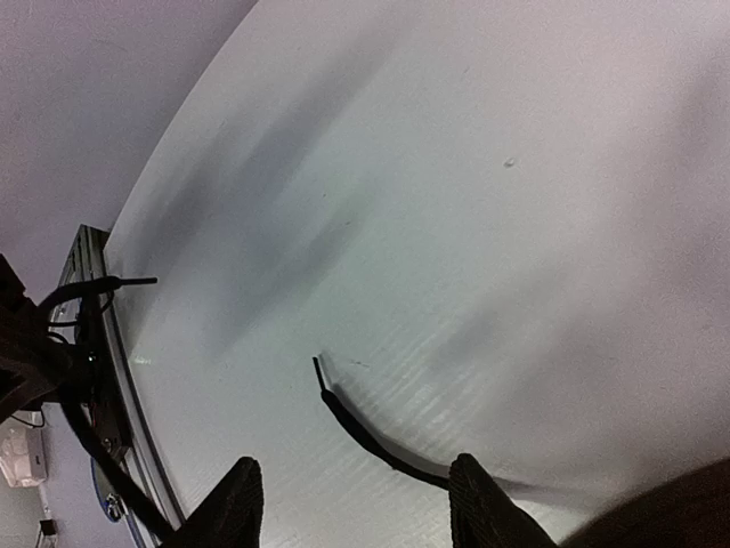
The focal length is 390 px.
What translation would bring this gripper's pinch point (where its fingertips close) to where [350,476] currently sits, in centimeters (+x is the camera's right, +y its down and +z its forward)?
(-0.5, 5.0, 8.6)

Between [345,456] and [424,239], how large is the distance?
4.50 inches

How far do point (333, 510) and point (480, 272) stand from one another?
0.466 feet

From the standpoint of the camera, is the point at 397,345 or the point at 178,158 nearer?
the point at 397,345

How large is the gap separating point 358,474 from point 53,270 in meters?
0.523

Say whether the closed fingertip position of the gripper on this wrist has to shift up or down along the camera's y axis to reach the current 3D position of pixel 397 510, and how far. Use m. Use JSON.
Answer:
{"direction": "down", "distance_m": 0.060}

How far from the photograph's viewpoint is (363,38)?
234 mm

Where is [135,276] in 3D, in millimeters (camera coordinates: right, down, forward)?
(-224, 2, 356)

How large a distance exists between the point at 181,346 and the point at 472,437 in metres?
0.227

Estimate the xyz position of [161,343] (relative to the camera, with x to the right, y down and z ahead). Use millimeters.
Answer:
(-166, 58, 303)

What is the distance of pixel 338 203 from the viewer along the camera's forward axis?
217 mm

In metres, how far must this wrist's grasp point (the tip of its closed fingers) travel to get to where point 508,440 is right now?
0.079

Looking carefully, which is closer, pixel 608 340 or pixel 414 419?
pixel 608 340

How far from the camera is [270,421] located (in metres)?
0.216

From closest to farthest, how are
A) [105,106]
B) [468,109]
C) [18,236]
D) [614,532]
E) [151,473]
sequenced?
[614,532], [468,109], [151,473], [105,106], [18,236]

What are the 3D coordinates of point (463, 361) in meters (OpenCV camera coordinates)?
(0.045, 0.037, 0.161)

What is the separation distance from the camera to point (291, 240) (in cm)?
23.2

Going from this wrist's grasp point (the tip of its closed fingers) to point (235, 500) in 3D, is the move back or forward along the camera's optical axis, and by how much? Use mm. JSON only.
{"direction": "back", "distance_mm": 24}

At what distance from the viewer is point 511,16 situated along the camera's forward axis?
0.174 meters

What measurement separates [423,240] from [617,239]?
0.088 m

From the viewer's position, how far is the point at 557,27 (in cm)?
15.8

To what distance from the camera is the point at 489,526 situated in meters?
0.064

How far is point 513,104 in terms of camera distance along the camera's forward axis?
0.167m

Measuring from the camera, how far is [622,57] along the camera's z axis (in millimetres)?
137

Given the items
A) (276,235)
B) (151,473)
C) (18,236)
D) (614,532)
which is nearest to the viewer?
(614,532)

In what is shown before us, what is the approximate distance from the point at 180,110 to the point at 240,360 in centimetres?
29.3

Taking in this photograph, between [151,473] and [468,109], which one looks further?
[151,473]
